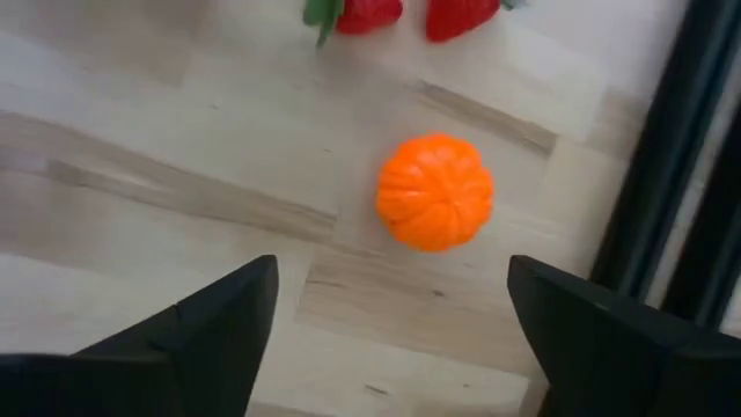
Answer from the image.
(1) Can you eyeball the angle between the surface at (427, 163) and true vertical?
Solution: 62°
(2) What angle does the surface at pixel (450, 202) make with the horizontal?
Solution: 1°
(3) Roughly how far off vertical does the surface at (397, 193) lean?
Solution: 49°
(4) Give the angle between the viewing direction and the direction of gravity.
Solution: 13°
